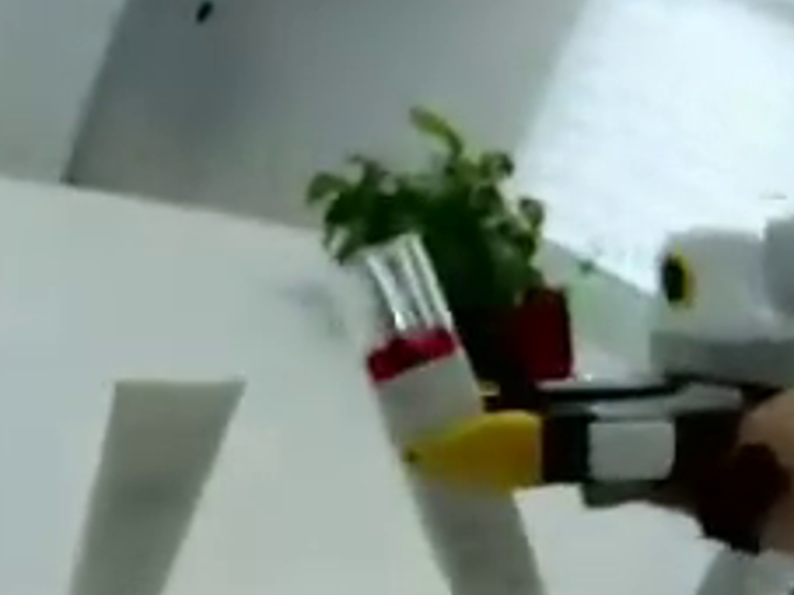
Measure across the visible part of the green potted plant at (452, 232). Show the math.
Real size ≈ 43.2 cm
Edge pixels: (359, 155), (567, 327)
Apparent size = √((567 − 359)² + (327 − 155)²) = 270 px
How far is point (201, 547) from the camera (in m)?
0.506
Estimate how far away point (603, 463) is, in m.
0.256
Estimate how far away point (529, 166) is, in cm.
253.0
